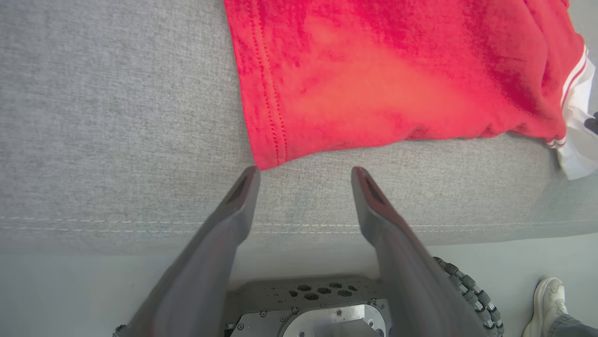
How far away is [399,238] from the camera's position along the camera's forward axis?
68 millimetres

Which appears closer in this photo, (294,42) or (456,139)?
(294,42)

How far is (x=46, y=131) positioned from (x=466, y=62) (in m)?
0.254

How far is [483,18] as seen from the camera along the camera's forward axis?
14.4cm

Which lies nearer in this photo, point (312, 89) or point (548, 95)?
point (312, 89)

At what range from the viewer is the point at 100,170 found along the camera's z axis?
111mm

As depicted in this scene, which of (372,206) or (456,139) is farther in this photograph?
(456,139)

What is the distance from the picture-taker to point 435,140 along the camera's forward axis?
172 mm

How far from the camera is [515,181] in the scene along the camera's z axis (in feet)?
0.684

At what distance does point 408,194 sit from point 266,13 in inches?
6.03

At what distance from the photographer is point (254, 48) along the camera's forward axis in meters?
0.121

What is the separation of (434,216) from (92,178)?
0.754 ft

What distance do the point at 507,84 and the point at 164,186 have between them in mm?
249

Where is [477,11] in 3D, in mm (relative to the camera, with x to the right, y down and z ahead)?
(116, -97, 142)

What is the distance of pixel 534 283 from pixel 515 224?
0.769 metres

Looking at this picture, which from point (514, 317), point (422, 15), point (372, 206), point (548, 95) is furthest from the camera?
point (514, 317)

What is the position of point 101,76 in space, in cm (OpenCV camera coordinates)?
(-9.7, -4.2, 10.8)

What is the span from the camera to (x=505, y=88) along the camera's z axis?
0.565ft

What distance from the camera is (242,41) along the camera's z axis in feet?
0.398

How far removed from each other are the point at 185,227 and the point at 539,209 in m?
0.336

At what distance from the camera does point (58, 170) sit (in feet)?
0.344

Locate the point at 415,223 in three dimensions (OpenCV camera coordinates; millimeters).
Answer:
(93, 49, 182)

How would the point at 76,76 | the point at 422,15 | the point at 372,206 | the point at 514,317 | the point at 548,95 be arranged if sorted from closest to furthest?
the point at 372,206 < the point at 76,76 < the point at 422,15 < the point at 548,95 < the point at 514,317
